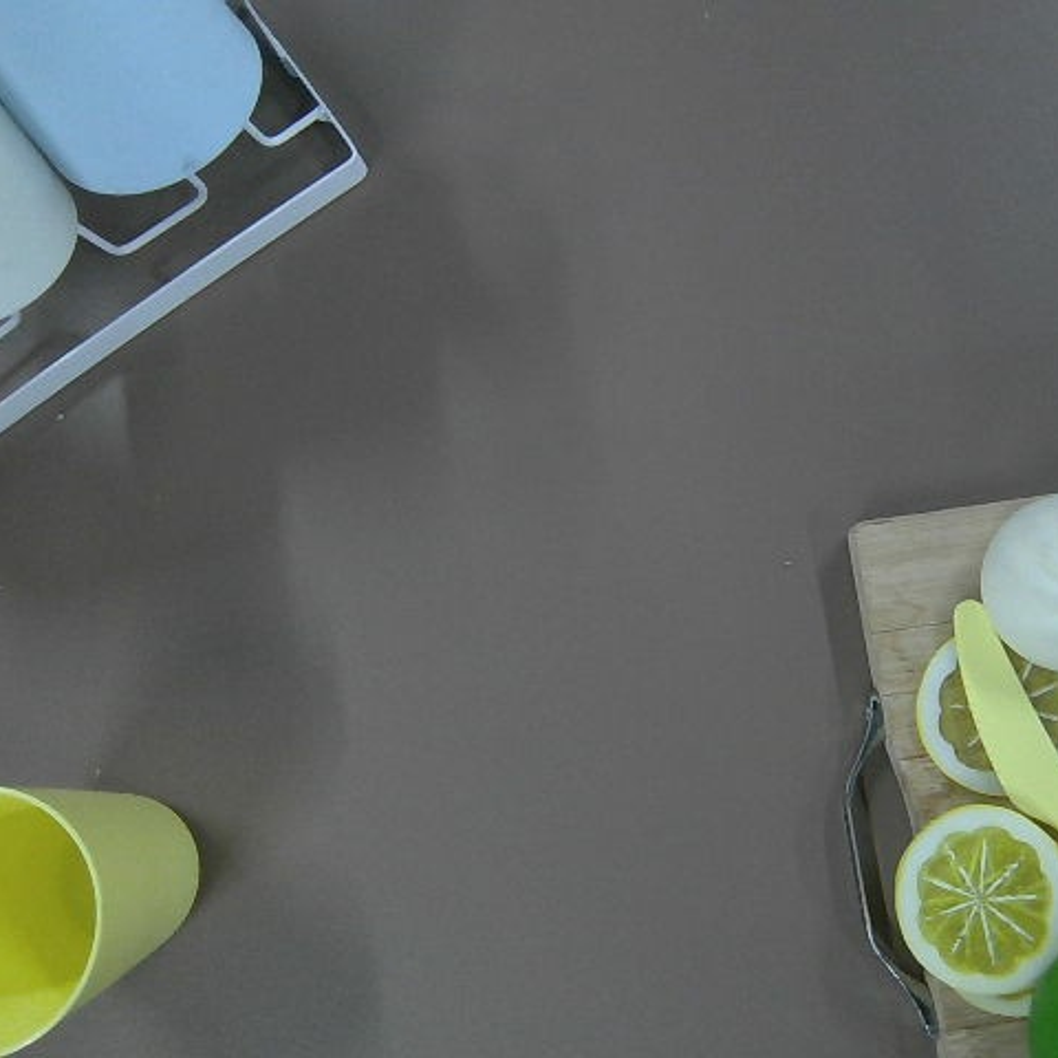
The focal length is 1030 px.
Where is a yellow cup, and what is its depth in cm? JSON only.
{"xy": [49, 904], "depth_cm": 36.7}
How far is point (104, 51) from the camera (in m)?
0.29
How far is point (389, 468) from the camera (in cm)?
39.3
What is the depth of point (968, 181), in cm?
40.5
